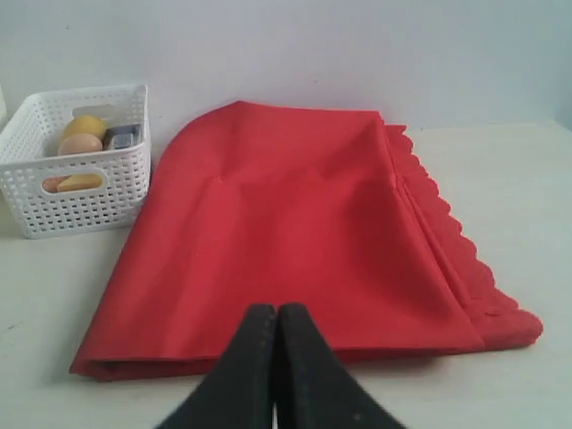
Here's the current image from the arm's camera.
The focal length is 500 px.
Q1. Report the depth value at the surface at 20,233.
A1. Around 0.514 meters

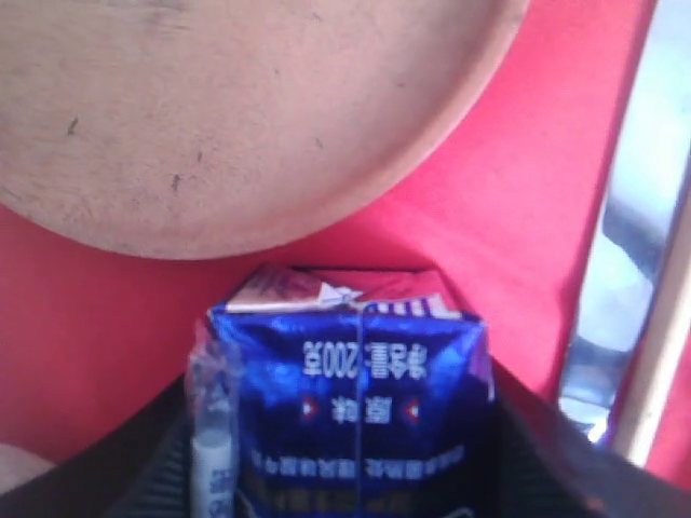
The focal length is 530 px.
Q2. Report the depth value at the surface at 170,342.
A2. Around 0.133 meters

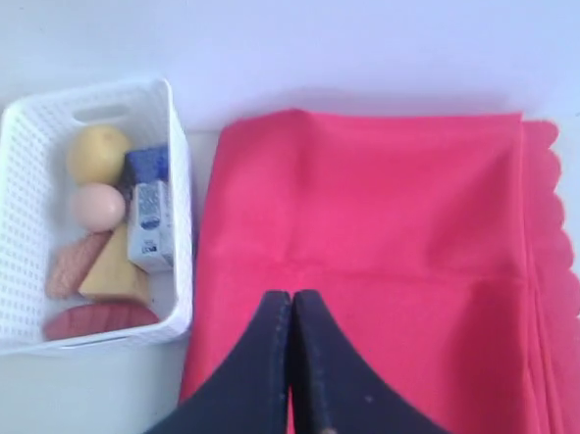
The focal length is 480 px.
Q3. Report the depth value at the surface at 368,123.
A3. Around 0.413 meters

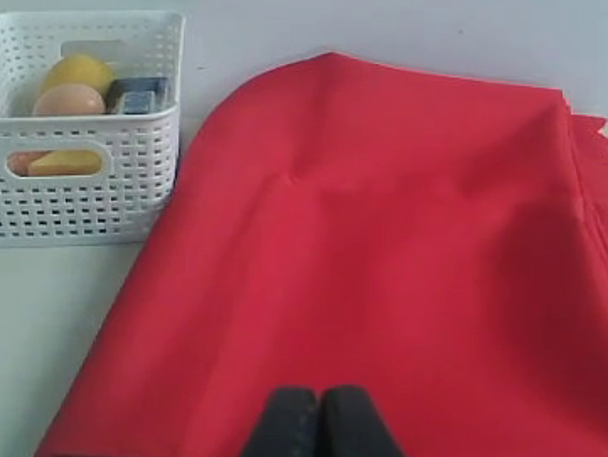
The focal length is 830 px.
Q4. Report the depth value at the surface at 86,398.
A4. Around 0.366 meters

